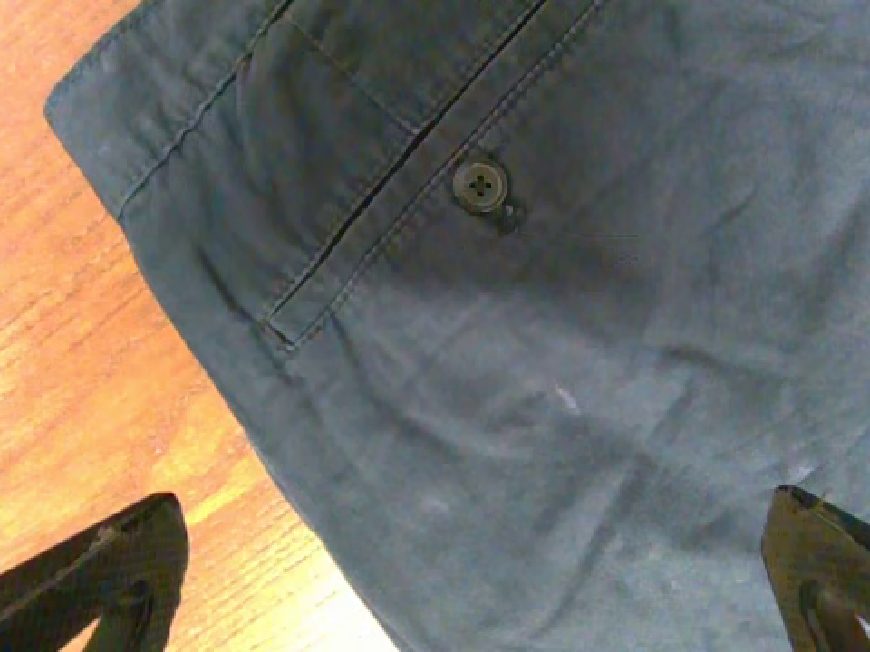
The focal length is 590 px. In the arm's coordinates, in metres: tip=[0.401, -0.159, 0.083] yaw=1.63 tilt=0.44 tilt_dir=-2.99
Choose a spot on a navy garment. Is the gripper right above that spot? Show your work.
Navy garment: pixel (537, 388)
Spot straight below the gripper: (481, 449)
Gap right in the image ≈ 0.016 m
Gap up in the image ≈ 0.018 m
Image right, in the arm's axes = (cos(yaw), sin(yaw)) = (cos(1.63), sin(1.63)) = (-0.059, 0.998)
Image up, in the arm's axes = (-sin(yaw), cos(yaw)) = (-0.998, -0.059)
Move = gap right × image right + gap up × image up = 0.016 × (-0.059, 0.998) + 0.018 × (-0.998, -0.059) = (-0.019, 0.015) m
Goal = tip + move = (0.401, -0.159) + (-0.019, 0.015) = (0.382, -0.144) m
Length of the move = √((-0.019)² + 0.015²) = 0.024 m
Lined up (within 0.02 m)? 0.024 ≥ 0.02, so no
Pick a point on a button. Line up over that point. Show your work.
Button: pixel (481, 178)
Spot straight below the gripper: (481, 449)
Gap right in the image ≈ 0.000 m
Gap up in the image ≈ 0.076 m
Image right, in the arm's axes = (cos(yaw), sin(yaw)) = (cos(1.63), sin(1.63)) = (-0.059, 0.998)
Image up, in the arm's axes = (-sin(yaw), cos(yaw)) = (-0.998, -0.059)
Move = gap right × image right + gap up × image up = 0.000 × (-0.059, 0.998) + 0.076 × (-0.998, -0.059) = (-0.076, -0.004) m
Goal = tip + move = (0.401, -0.159) + (-0.076, -0.004) = (0.325, -0.163) m
Length of the move = √((-0.076)² + (-0.004)²) = 0.076 m
Lined up to begin with (within 0.02 m)? 0.076 ≥ 0.02, so no
